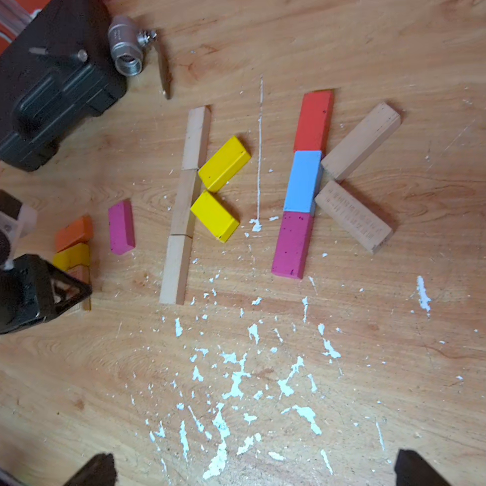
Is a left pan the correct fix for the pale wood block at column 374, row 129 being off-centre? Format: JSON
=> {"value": "no"}
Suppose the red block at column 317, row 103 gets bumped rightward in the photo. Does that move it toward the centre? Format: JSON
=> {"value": "no"}
